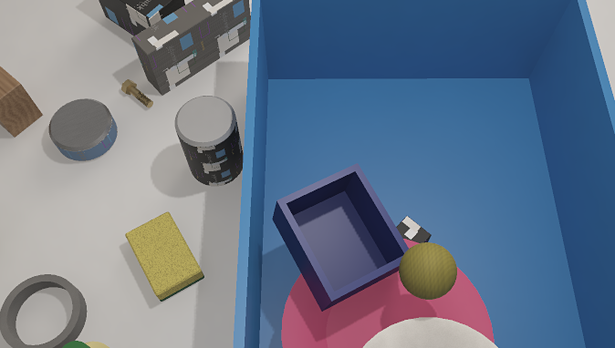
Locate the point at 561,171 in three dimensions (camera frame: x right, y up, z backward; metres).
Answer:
(0.323, 0.003, -0.753)

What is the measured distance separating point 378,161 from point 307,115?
0.122 meters

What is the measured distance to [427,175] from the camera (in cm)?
79.1

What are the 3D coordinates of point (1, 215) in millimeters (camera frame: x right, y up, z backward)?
(-402, -55, -766)

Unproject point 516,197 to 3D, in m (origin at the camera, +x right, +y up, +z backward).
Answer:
(0.275, -0.031, -0.776)

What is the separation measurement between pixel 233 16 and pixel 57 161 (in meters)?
0.318

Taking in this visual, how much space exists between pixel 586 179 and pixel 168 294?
1.674 feet

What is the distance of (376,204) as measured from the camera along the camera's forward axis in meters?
0.629

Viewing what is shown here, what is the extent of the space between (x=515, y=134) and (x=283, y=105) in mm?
327

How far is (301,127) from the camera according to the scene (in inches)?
32.58

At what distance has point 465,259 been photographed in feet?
2.412

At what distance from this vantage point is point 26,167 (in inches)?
31.51

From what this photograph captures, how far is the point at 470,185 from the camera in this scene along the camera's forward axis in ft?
2.573

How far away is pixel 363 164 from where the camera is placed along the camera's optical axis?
31.46 inches

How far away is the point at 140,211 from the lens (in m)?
0.769

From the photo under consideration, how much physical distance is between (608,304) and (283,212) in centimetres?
36.3

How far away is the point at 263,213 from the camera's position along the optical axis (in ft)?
2.473
